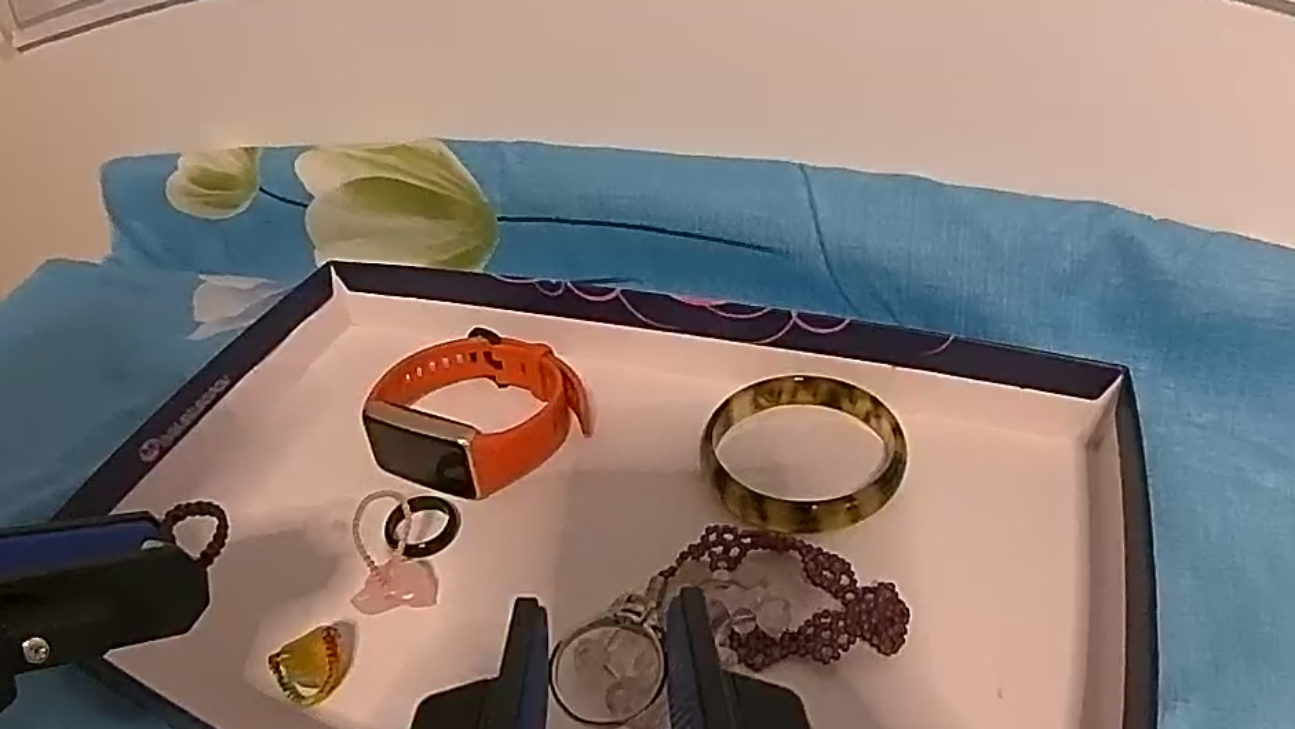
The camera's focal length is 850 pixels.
(1) Tell me the width of the orange watch at <416, 447> in the real world. [mm] Roughly is fine.
Solution: 67 millimeters
